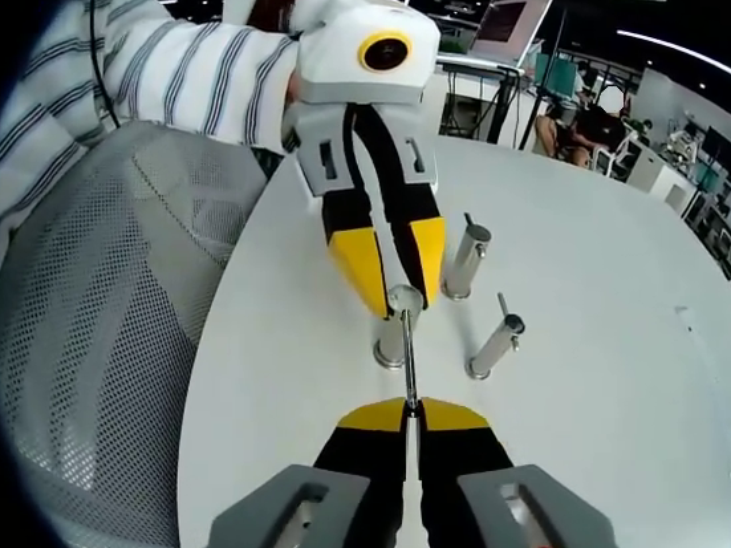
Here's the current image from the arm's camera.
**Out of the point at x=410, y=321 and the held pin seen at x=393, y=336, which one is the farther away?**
held pin seen at x=393, y=336

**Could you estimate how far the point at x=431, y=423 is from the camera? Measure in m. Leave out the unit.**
0.09

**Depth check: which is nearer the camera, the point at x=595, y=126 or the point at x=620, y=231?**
point at x=620, y=231

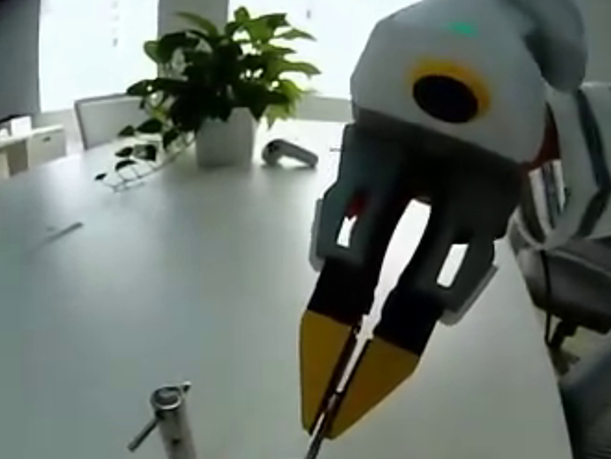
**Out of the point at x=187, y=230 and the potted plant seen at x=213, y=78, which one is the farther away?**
potted plant seen at x=213, y=78

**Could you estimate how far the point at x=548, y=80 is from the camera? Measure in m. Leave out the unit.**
0.12

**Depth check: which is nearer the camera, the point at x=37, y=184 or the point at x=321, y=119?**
point at x=37, y=184

